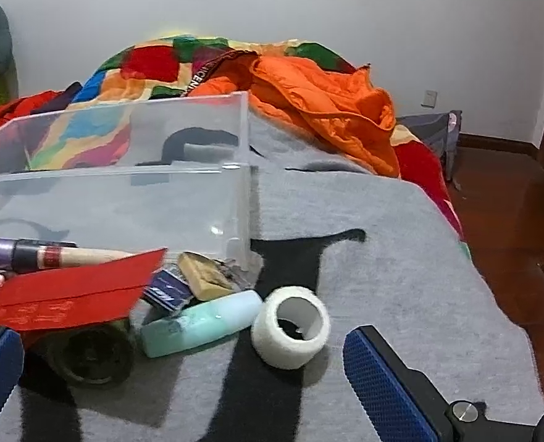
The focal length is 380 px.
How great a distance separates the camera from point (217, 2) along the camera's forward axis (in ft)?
5.107

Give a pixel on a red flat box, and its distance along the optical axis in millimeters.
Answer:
(65, 302), 153 millimeters

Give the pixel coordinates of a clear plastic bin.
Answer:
[90, 209]

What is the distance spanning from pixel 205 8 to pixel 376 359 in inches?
71.64

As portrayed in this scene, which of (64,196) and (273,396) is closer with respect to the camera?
(273,396)

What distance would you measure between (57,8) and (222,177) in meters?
1.879

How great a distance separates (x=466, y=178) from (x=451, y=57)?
627mm

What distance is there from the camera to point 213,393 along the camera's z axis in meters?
0.174

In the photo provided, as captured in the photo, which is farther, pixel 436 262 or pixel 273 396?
pixel 436 262

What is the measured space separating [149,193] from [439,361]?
201mm

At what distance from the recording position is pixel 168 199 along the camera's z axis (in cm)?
22.6

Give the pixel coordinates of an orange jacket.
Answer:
[318, 123]

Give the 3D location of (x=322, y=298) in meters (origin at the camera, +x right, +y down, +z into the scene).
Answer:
(0.033, 0.048, 0.235)

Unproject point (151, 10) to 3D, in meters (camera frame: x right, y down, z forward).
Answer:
(-0.517, -1.006, 1.543)

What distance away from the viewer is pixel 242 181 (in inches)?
8.62

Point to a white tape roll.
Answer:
(291,328)

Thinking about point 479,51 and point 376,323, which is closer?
point 376,323

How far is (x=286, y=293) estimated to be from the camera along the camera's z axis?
197 mm

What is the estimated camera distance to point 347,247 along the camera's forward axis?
266mm

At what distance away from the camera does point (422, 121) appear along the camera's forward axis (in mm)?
1679

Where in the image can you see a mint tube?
(201, 323)

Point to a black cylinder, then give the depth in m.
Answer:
(93,354), 0.153 m

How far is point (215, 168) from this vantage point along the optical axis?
21.5 centimetres
